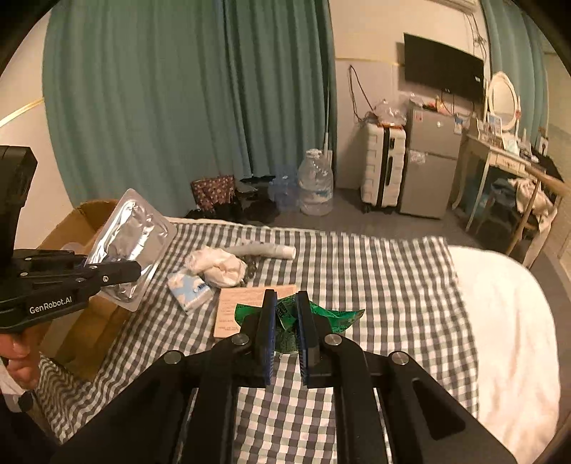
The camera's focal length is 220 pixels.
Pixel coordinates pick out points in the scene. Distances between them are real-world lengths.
est. distance pixel <251, 112> to pixel <291, 419>:
208.4 centimeters
pixel <217, 257> distance from viewpoint:
32.0 centimeters
pixel <95, 226> depth:
35.2 centimeters
farther of pixel <291, 419> and pixel <225, 126>:
pixel <225, 126>
pixel <251, 112> distance from lens:
174.3 centimeters
range to pixel <372, 313>:
26.6 centimeters
